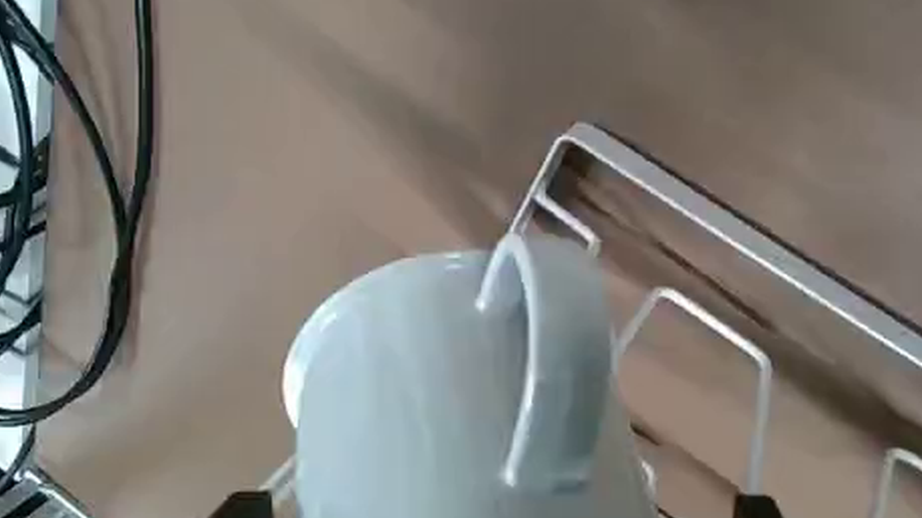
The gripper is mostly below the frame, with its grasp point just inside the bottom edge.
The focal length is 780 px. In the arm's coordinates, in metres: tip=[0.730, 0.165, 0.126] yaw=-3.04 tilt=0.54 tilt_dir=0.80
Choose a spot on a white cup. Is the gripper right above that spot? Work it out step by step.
White cup: at (476, 494)
Going straight down, the gripper lands at: (507, 506)
Error right in the image: about 0.011 m (as if seen from straight overhead; perspective puts the point's pixel left of the landing spot)
Error up in the image: about 0.032 m
Image right, in the arm's axes = (cos(yaw), sin(yaw)) = (cos(-3.04), sin(-3.04)) = (-0.995, -0.101)
Image up, in the arm's axes = (-sin(yaw), cos(yaw)) = (0.101, -0.995)
Move = error right * image right + error up * image up = 0.011 * (-0.995, -0.101) + 0.032 * (0.101, -0.995) = (-0.008, -0.033) m
Goal = tip + move = (0.730, 0.165) + (-0.008, -0.033) = (0.722, 0.132) m
Length of the move = sqrt((-0.008)^2 + (-0.033)^2) = 0.034 m
Lined up (within 0.02 m)? 0.034 >= 0.02, so no
